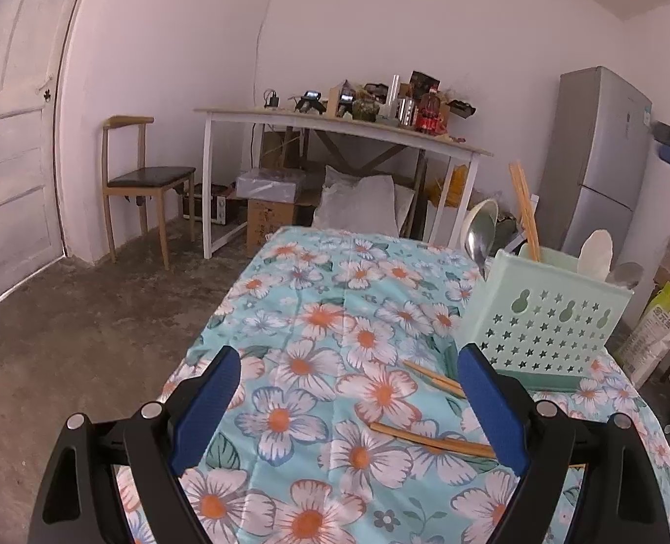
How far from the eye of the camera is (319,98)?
144.4cm

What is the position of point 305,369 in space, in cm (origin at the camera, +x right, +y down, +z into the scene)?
(-2.5, 8.2, 24.3)

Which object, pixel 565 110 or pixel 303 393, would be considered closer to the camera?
pixel 303 393

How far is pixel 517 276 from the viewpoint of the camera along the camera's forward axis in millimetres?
216

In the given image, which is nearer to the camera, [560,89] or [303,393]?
[303,393]

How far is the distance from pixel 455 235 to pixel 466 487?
40.32 inches

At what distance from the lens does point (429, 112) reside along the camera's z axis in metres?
1.293

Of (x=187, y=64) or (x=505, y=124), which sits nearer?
(x=187, y=64)

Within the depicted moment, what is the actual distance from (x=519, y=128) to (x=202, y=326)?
2.430 metres

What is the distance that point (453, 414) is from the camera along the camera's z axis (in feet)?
0.725

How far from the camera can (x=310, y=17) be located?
5.821 ft

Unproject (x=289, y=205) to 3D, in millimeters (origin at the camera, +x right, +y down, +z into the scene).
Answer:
(-210, -303, 1348)

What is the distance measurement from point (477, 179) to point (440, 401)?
2.211 metres

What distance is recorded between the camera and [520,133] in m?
1.827

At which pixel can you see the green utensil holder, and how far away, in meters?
(543, 320), 0.229 meters

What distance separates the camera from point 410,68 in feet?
5.937

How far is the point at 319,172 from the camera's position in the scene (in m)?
2.071

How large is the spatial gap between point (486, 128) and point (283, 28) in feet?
6.010
